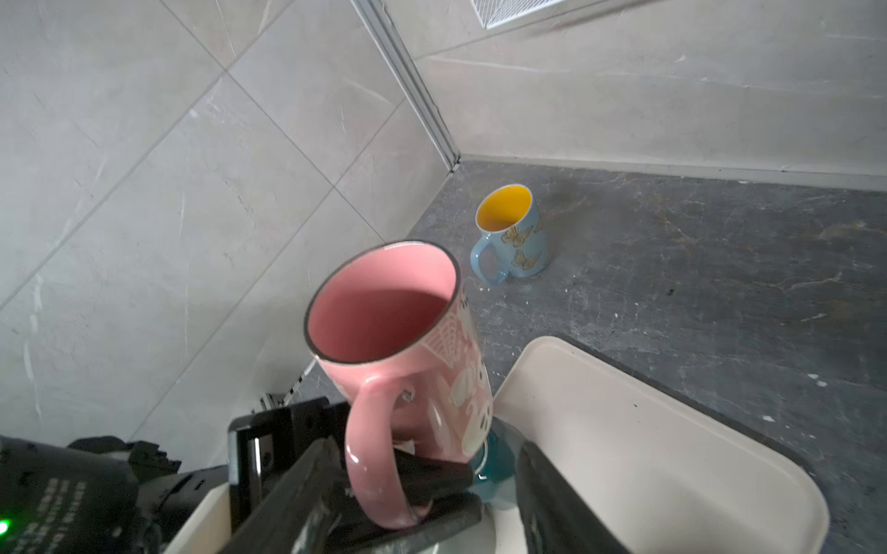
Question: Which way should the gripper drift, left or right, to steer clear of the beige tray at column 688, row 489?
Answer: left

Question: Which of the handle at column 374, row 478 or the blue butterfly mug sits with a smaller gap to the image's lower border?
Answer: the handle

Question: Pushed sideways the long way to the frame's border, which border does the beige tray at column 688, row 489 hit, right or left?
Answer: left

